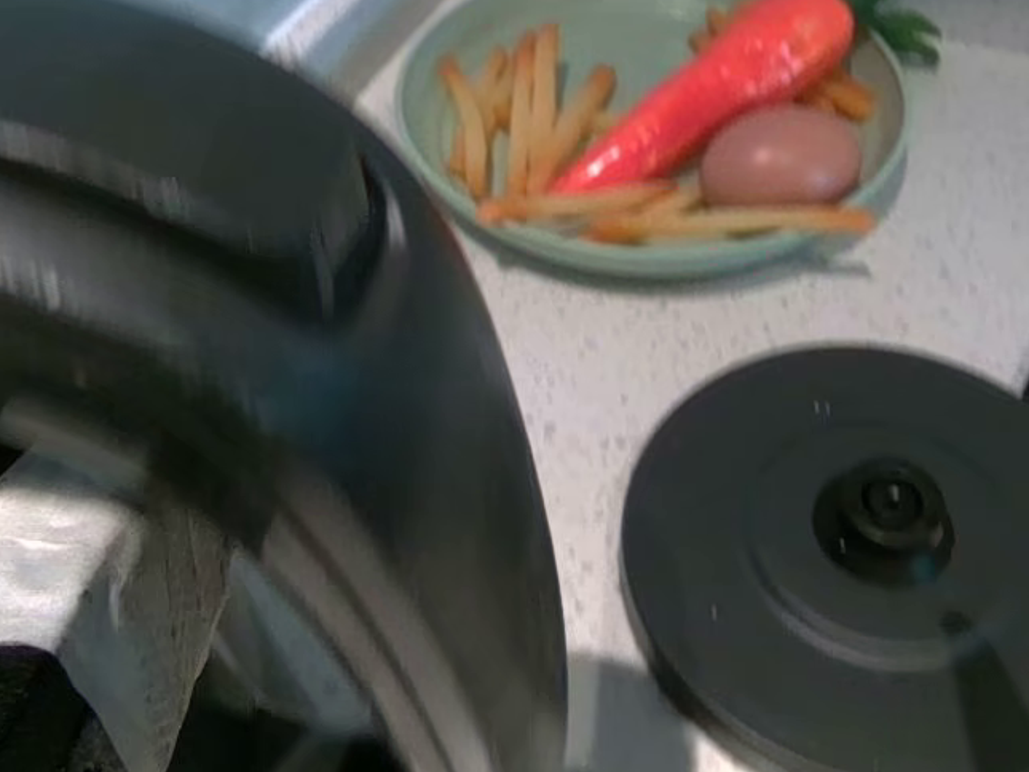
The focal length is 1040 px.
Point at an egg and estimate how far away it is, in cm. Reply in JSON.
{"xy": [787, 149], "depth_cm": 35.5}
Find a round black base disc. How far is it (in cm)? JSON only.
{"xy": [886, 587], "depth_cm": 26.6}
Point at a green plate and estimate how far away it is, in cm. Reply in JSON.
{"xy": [622, 5], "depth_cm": 46.3}
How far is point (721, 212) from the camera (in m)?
0.343
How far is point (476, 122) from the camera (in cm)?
40.6
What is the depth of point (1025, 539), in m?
0.277
